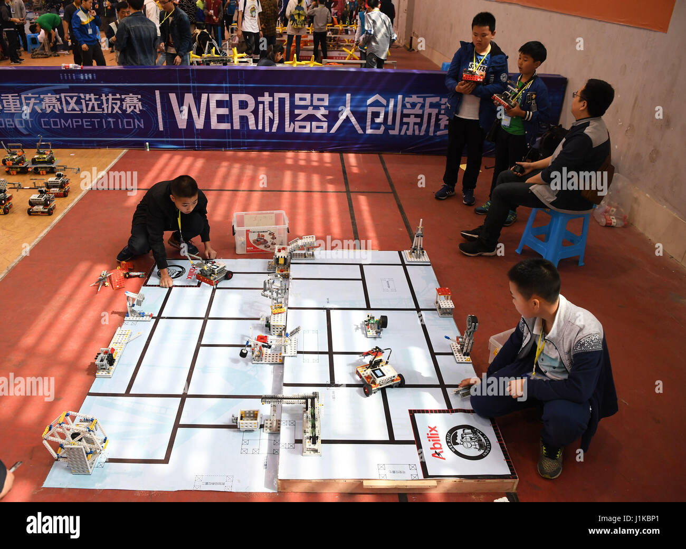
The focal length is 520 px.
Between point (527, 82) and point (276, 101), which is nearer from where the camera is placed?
point (527, 82)

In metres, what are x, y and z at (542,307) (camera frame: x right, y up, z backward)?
(1.22, -0.20, -3.20)

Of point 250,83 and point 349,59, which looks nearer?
point 250,83

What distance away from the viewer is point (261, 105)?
26.7ft

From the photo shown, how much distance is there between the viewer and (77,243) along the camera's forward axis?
579 centimetres

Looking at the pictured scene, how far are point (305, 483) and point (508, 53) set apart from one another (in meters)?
10.2

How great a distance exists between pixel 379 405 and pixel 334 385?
377 mm

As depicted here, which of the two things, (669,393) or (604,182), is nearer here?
(669,393)

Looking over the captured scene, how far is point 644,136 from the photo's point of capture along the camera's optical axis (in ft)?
21.5

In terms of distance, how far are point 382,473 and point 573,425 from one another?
1231 millimetres

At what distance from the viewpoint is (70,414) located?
11.6ft

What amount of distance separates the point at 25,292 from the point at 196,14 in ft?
37.2

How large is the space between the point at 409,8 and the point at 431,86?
1321 centimetres

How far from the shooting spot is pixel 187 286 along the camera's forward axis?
16.7 ft

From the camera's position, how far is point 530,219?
5.82 m

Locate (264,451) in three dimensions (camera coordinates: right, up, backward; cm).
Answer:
(-53, -119, -353)

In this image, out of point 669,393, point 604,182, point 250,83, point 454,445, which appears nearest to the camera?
point 454,445

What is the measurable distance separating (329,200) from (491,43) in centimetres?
276

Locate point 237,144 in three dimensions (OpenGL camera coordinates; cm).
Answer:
(-169, 209, -843)

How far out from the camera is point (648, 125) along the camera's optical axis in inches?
254

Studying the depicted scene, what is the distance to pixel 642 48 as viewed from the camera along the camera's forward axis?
21.4 feet

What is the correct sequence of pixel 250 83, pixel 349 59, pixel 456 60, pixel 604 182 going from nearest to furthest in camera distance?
pixel 604 182
pixel 456 60
pixel 250 83
pixel 349 59

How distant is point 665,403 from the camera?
4.11 meters
